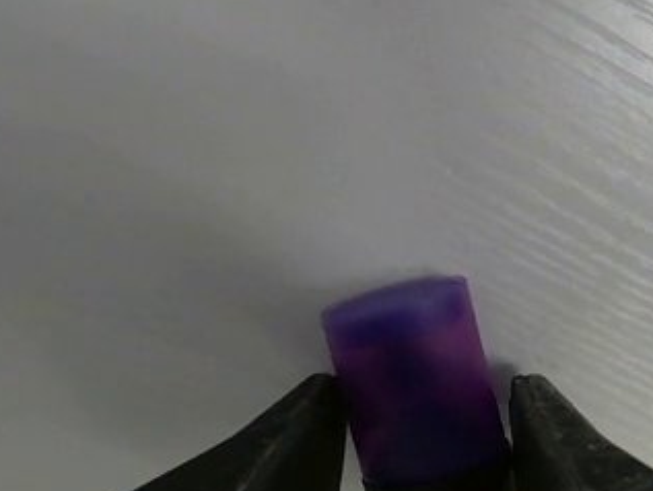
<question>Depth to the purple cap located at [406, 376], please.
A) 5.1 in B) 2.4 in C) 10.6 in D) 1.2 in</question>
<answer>A)</answer>
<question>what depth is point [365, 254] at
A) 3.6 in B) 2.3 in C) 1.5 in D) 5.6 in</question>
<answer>D)</answer>
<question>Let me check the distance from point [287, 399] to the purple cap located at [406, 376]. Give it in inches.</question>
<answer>0.8 in</answer>
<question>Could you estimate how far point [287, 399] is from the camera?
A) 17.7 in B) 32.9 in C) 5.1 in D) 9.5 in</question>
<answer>C)</answer>
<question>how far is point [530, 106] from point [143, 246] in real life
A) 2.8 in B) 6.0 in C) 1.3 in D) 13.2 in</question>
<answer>A)</answer>
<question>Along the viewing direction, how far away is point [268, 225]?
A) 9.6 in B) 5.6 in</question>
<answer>B)</answer>
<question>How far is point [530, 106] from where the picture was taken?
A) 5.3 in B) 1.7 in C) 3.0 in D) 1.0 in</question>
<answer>A)</answer>
